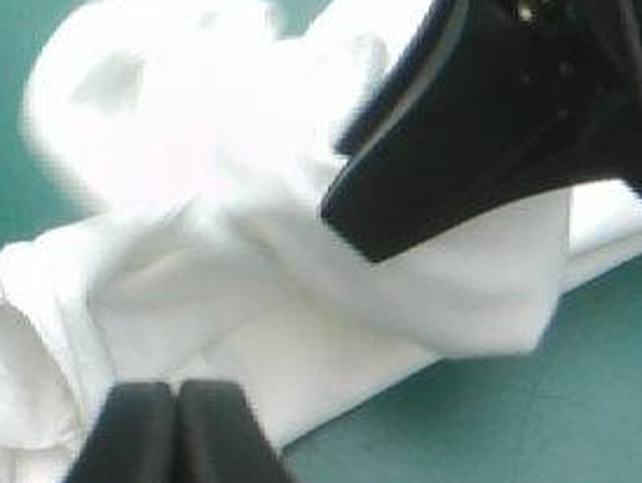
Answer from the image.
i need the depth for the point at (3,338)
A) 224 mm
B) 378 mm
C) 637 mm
B)
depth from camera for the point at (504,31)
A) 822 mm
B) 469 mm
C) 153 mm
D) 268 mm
D)
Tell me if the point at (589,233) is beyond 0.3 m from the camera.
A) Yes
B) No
A)
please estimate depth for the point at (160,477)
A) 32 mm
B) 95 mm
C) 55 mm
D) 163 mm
B)
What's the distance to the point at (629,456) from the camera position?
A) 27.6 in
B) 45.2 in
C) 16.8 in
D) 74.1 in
C)
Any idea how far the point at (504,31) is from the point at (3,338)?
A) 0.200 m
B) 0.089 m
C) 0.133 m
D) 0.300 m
A)
